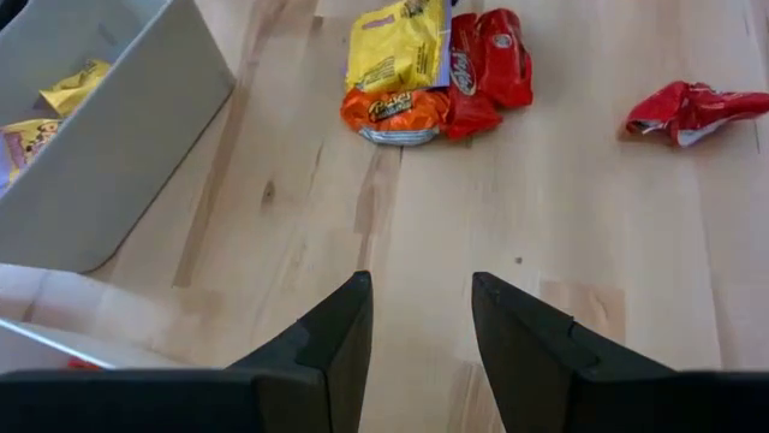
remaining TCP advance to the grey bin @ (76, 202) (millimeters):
105
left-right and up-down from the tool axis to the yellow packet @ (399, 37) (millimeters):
left by 3, up by 81
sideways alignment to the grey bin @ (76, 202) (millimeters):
left by 182
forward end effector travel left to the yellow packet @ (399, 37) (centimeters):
19
